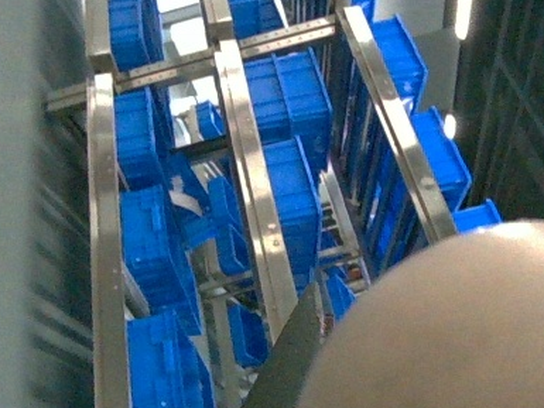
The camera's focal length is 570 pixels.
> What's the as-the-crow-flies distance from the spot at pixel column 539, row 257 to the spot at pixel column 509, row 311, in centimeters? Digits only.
1.0
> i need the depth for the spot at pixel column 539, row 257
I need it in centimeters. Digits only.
7.7
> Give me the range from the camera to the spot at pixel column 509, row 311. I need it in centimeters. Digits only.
7.2
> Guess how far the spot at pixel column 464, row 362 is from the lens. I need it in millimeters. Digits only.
70
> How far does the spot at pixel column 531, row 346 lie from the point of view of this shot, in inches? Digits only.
2.7
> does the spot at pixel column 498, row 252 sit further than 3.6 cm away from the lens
Yes.
